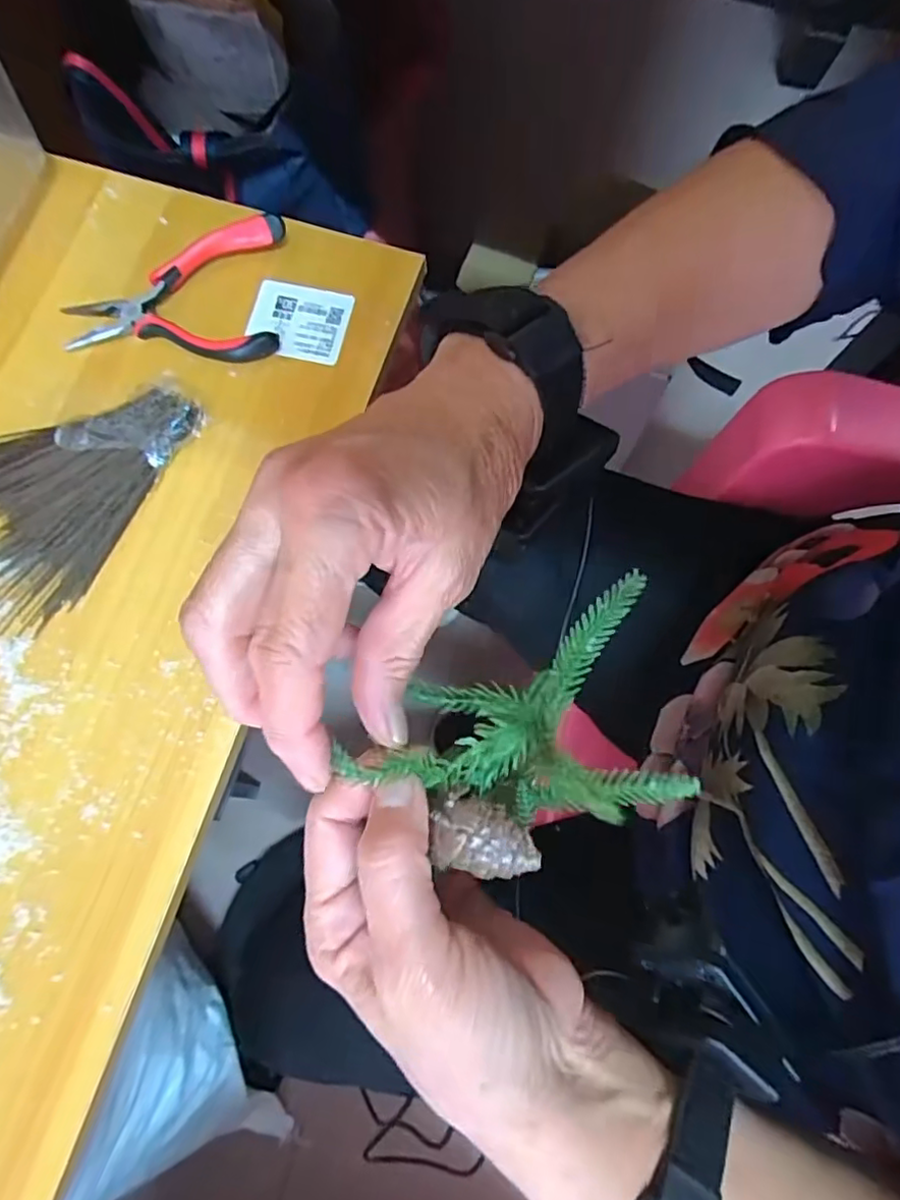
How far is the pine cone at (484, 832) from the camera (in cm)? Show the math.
Opposite edges: (429, 854), (540, 854)
True size parallel to the image plane ≈ 3.4 cm
Size in pixels = 540 − 429 = 111 px
Focal length ≈ 610 px
Distance from the camera = focal length × true size / size in pixels = 610 × 3.4 / 111 = 18.7 cm
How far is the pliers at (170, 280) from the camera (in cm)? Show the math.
Opposite edges: (66, 346), (279, 346)
True size parallel to the image plane ≈ 12.7 cm
Size in pixels = 279 − 66 = 213 px
Distance from the camera = focal length × true size / size in pixels = 610 × 12.7 / 213 = 36.4 cm
